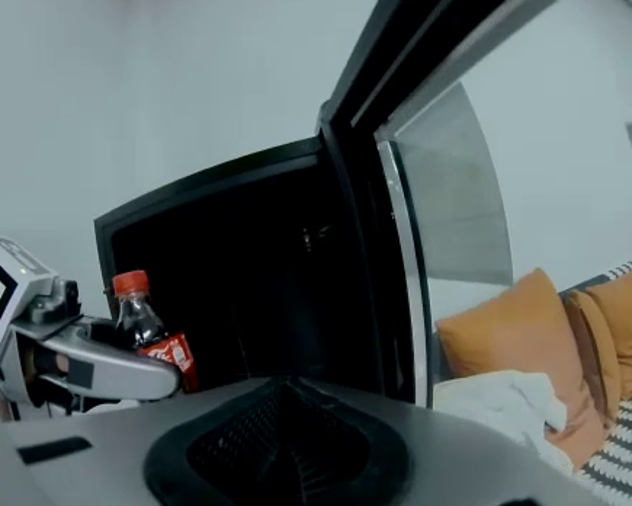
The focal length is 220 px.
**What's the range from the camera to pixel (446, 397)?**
Depth: 348 mm.

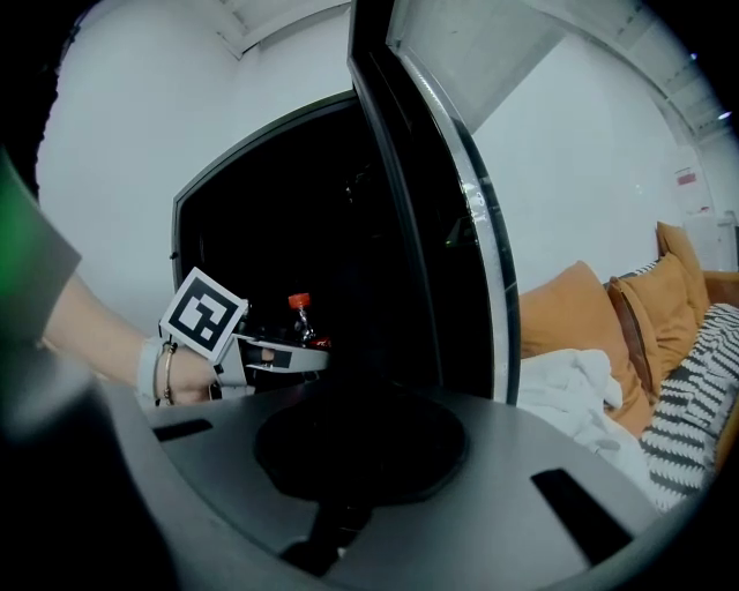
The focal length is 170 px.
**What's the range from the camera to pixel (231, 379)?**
Depth: 135 mm.

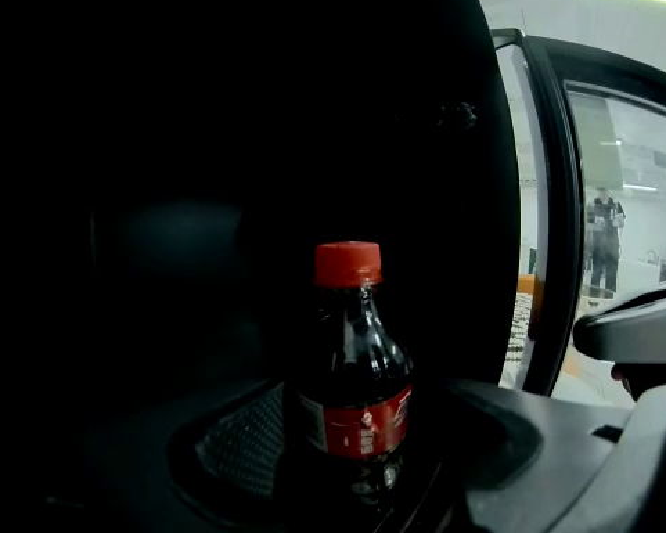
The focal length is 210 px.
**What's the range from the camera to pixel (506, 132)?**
Depth: 135 mm.

